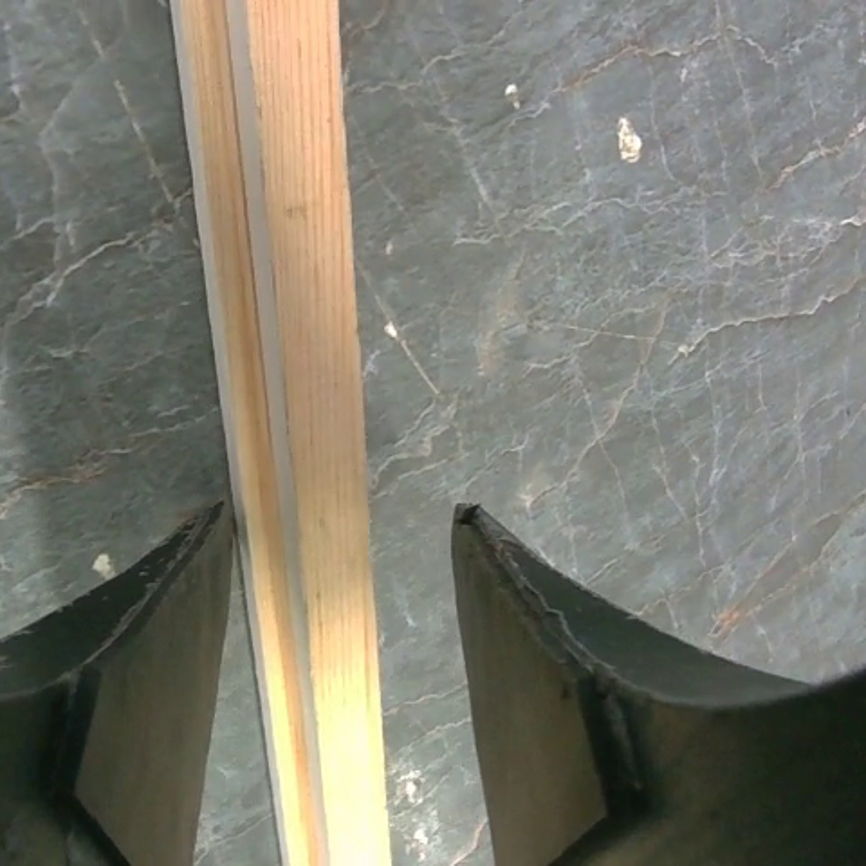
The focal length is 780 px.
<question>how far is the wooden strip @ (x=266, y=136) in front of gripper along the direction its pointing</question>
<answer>35 millimeters</answer>
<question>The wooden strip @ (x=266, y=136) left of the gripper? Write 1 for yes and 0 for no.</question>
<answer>1</answer>
